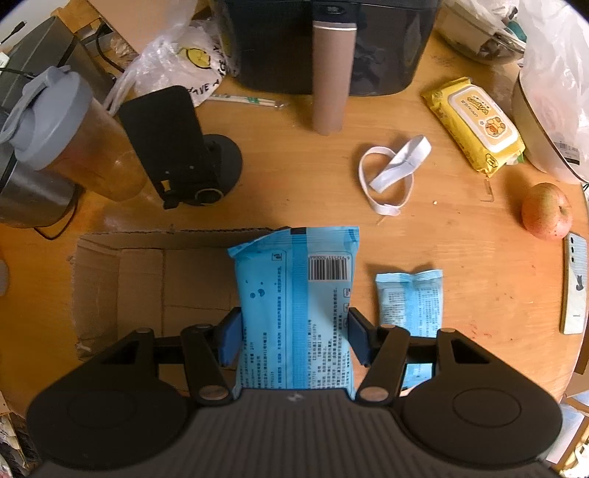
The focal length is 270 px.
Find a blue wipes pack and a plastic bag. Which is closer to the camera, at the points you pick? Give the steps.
Blue wipes pack: at (295, 276), depth ≈ 12.3 cm
Plastic bag: at (187, 57), depth ≈ 23.8 cm
Compare the depths: 12.3 < 23.8
Closer: blue wipes pack
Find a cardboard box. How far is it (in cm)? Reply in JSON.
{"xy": [166, 282], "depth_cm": 27.4}
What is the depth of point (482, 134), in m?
0.25
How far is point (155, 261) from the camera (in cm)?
27.7
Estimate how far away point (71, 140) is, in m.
0.15
